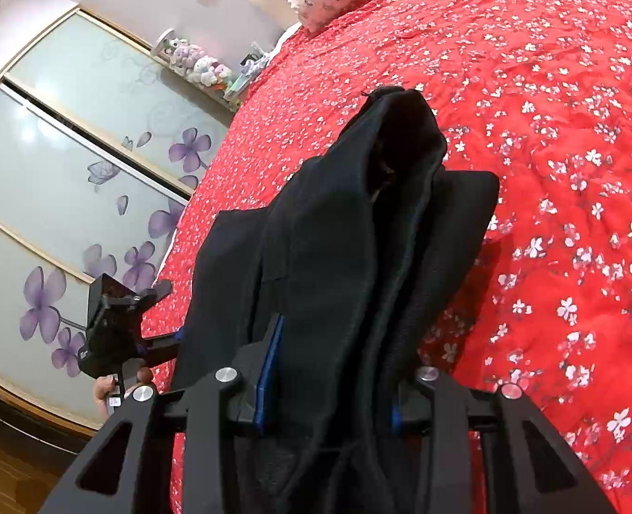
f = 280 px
Looking at this photo, what's the depth of the black pants @ (351, 243)? Reply in plain English. -> Its depth is about 81 mm.
Tell me how far into the scene the spot at pixel (495, 145) sits, measured from the camera. Reply in plain English. -> 150 mm from the camera.
Between the black pants @ (351, 243) and the spot at pixel (136, 126), how far is it? Reply in plain English. -> About 2072 mm.
Work out how far the spot at pixel (136, 126) is from the camera's viewpoint. Reply in plain English. -> Roughly 1492 mm from the viewpoint.
Please tell me whether the spot at pixel (246, 354) or the spot at pixel (539, 68) is farther from the camera. Reply in plain English. -> The spot at pixel (539, 68) is further away.
Measure how far the spot at pixel (495, 145) and the spot at pixel (542, 262) are from each other. Reply in plain English. -> I'd say 89 mm.
depth from camera for the spot at pixel (481, 294)
Reply in plain English. -> 124 mm, roughly.
If I'm looking through this camera, how far away is the spot at pixel (516, 60)? Reply in plain English. -> That's 153 mm.
